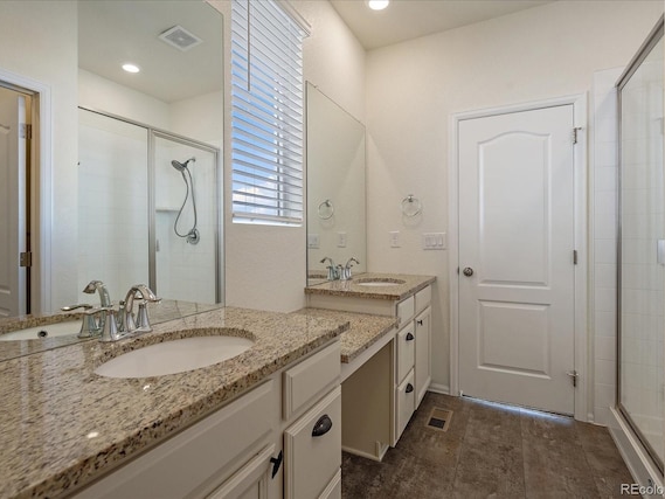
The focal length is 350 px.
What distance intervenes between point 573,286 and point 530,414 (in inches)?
34.6

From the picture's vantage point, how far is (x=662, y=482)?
1452 mm

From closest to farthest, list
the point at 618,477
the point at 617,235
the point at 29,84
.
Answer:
the point at 29,84
the point at 618,477
the point at 617,235

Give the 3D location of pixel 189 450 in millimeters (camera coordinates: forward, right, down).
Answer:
(585, -244, 343)

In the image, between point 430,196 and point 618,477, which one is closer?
point 618,477

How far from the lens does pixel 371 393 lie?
6.02ft

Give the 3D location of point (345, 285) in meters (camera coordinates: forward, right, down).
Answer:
(2.17, 0.08, 0.23)

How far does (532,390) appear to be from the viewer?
7.79 feet

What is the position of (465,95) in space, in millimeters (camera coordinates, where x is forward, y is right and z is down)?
(2577, 974, -1132)

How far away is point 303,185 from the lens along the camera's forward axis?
2.03m

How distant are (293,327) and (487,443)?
1578 mm

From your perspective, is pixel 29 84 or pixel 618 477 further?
pixel 618 477

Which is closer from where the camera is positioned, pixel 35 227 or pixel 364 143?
pixel 35 227

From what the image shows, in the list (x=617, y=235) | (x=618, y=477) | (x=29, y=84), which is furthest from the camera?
(x=617, y=235)

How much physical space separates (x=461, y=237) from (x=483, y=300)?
48 centimetres

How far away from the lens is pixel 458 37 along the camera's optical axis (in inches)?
102

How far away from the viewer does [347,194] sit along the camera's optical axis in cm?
258

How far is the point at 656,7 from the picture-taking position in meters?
2.11

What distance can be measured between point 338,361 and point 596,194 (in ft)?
6.71

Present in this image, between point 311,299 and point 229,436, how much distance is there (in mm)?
1385

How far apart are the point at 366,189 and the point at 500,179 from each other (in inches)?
39.2

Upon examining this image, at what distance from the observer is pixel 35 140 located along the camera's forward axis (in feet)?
2.69

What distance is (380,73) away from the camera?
286 cm
